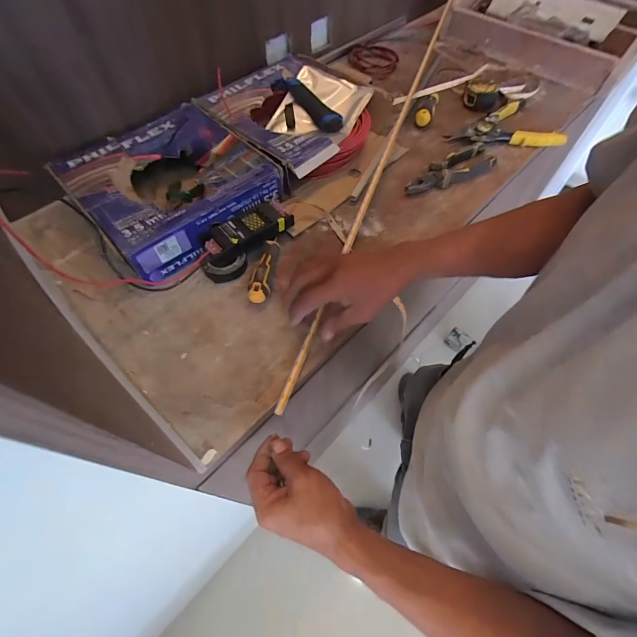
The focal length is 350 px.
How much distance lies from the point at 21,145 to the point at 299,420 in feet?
2.314

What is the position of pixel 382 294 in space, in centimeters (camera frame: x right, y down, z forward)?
(7.5, -2.8, 40.6)

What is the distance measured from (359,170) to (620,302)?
1.740ft

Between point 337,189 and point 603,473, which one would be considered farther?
point 337,189

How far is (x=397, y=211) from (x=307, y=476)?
1.474ft

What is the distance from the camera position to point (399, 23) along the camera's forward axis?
0.933 metres

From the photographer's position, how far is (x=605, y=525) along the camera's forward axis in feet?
0.614

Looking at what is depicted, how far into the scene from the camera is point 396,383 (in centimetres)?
138.6

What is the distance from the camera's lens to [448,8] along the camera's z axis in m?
0.873

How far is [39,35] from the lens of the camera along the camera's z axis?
1.554 feet

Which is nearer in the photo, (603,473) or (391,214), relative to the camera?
(603,473)

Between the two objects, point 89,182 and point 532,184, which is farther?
point 532,184

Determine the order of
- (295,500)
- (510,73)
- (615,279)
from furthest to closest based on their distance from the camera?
(510,73) > (295,500) > (615,279)

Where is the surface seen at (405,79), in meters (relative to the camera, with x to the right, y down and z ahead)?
(0.213, -0.588, 0.849)

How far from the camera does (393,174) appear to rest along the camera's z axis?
650 millimetres

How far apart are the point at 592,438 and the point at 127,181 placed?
627 mm

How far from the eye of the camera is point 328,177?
0.636 metres

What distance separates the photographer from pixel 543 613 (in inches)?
11.14

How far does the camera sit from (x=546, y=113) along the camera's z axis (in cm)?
75.9

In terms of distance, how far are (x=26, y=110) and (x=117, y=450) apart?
1.846 ft

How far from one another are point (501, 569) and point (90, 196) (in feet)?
2.235

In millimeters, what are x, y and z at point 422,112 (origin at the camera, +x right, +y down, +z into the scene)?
(209, -415, 694)

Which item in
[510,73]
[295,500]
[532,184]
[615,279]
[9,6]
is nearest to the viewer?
[615,279]
